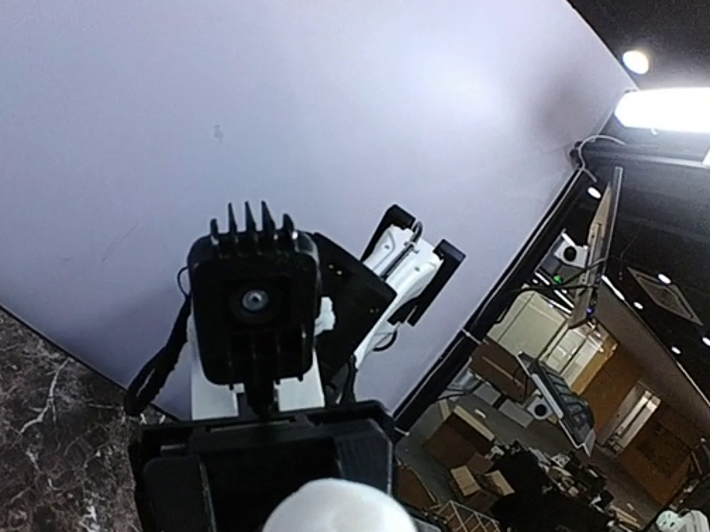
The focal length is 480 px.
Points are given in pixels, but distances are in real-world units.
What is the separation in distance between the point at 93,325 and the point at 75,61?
0.413 meters

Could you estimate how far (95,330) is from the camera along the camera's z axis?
68.8cm

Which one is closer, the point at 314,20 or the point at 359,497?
the point at 359,497

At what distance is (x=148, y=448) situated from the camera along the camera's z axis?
6.30 inches

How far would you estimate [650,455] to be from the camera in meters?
4.506

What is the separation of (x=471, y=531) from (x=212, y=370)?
2.943 m

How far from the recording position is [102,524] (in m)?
0.407

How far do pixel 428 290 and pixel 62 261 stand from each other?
552 mm

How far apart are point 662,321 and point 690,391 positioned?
3.339 feet

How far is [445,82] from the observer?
69.4 cm

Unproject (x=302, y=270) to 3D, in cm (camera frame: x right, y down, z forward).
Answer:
(-1.5, 0.1, 13.5)

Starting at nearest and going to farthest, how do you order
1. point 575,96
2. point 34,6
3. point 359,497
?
point 359,497 → point 34,6 → point 575,96

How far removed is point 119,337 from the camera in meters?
0.697

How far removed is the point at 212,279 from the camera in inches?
5.03

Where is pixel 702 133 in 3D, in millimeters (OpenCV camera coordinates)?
(421, -164, 469)

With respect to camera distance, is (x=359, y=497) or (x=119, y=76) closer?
(x=359, y=497)

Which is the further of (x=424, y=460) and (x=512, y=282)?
(x=424, y=460)

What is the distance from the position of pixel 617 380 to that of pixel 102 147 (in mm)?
5457

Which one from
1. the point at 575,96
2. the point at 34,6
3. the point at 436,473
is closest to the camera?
the point at 34,6

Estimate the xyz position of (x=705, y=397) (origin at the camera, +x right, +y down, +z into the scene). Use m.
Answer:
(4.274, 1.528, 4.665)

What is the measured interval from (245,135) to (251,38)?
0.473 ft

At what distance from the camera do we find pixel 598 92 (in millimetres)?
736

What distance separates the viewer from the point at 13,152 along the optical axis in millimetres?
602
